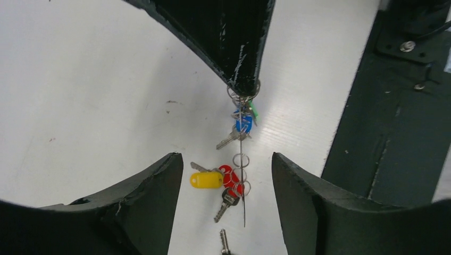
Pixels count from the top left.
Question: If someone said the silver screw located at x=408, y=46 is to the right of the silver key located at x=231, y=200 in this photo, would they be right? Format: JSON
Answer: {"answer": "yes"}

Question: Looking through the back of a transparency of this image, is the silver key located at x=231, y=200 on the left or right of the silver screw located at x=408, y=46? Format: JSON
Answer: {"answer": "right"}

